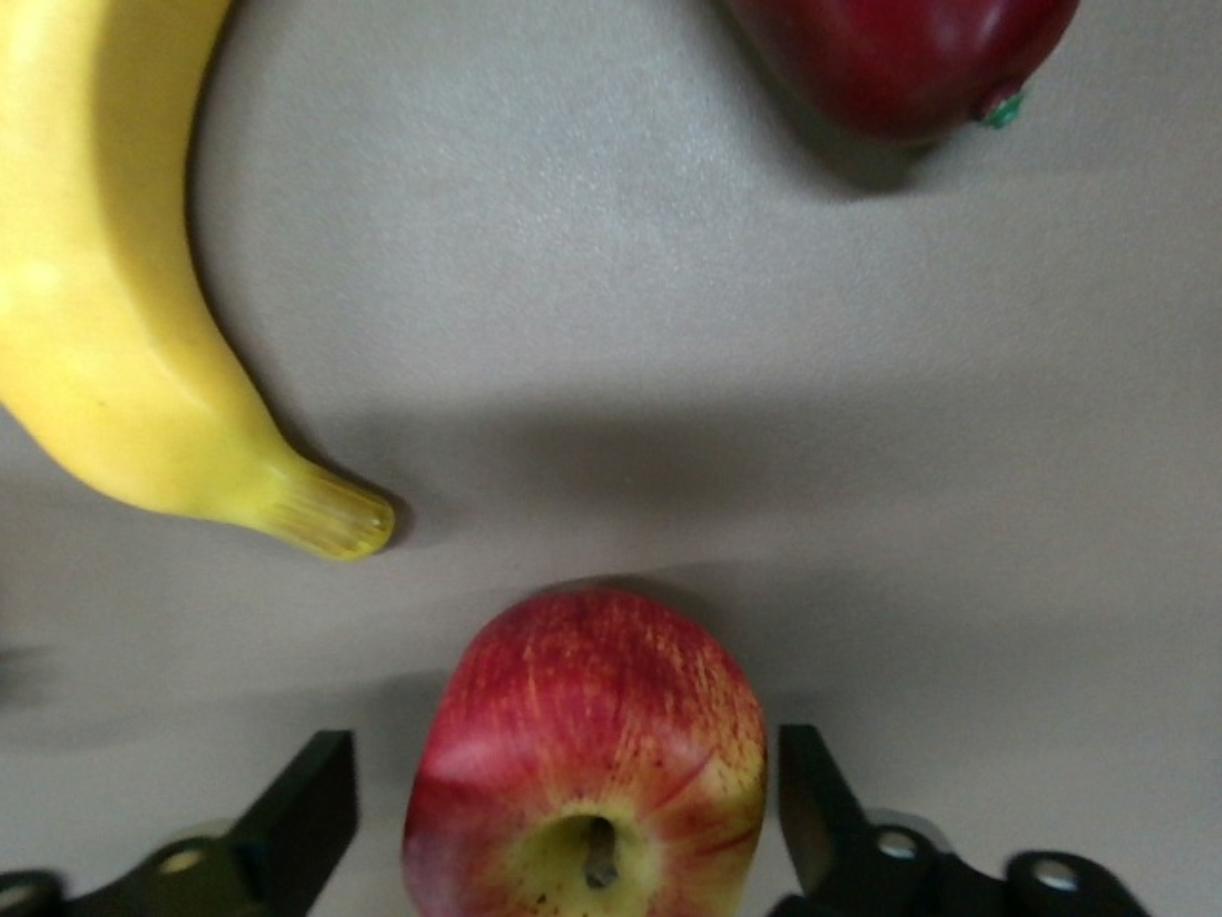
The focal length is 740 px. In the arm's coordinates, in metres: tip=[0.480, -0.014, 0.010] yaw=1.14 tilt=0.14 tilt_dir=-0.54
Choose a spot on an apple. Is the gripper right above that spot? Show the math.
Apple: at (589, 755)
Spot straight below the gripper: (570, 746)
Error right in the picture ≈ 0.007 m
Error up in the picture ≈ 0.025 m
Picture right, in the arm's axes = (cos(yaw), sin(yaw)) = (cos(1.14), sin(1.14)) = (0.418, 0.909)
Picture up, in the arm's axes = (-sin(yaw), cos(yaw)) = (-0.909, 0.418)
Move = error right × picture right + error up × picture up = 0.007 × (0.418, 0.909) + 0.025 × (-0.909, 0.418) = (-0.020, 0.017) m
Target = tip + move = (0.480, -0.014) + (-0.020, 0.017) = (0.460, 0.003) m
Distance to move = √((-0.020)² + 0.017²) = 0.026 m
Lined up (within 0.02 m)? 0.026 ≥ 0.02, so no
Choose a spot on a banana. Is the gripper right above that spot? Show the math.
Banana: at (132, 327)
Spot straight below the gripper: (570, 746)
Error right in the picture ≈ -0.076 m
Error up in the picture ≈ 0.094 m
Picture right, in the arm's axes = (cos(yaw), sin(yaw)) = (cos(1.14), sin(1.14)) = (0.418, 0.909)
Picture up, in the arm's axes = (-sin(yaw), cos(yaw)) = (-0.909, 0.418)
Move = error right × picture right + error up × picture up = -0.076 × (0.418, 0.909) + 0.094 × (-0.909, 0.418) = (-0.117, -0.030) m
Target = tip + move = (0.480, -0.014) + (-0.117, -0.030) = (0.363, -0.044) m
Distance to move = √((-0.117)² + (-0.030)²) = 0.121 m
Lined up (within 0.02 m)? 0.121 ≥ 0.02, so no
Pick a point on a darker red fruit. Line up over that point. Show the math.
Darker red fruit: at (898, 60)
Spot straight below the gripper: (570, 746)
Error right in the picture ≈ 0.057 m
Error up in the picture ≈ 0.132 m
Picture right, in the arm's axes = (cos(yaw), sin(yaw)) = (cos(1.14), sin(1.14)) = (0.418, 0.909)
Picture up, in the arm's axes = (-sin(yaw), cos(yaw)) = (-0.909, 0.418)
Move = error right × picture right + error up × picture up = 0.057 × (0.418, 0.909) + 0.132 × (-0.909, 0.418) = (-0.096, 0.107) m
Target = tip + move = (0.480, -0.014) + (-0.096, 0.107) = (0.384, 0.093) m
Distance to move = √((-0.096)² + 0.107²) = 0.144 m
Already lined up (within 0.02 m)? 0.144 ≥ 0.02, so no
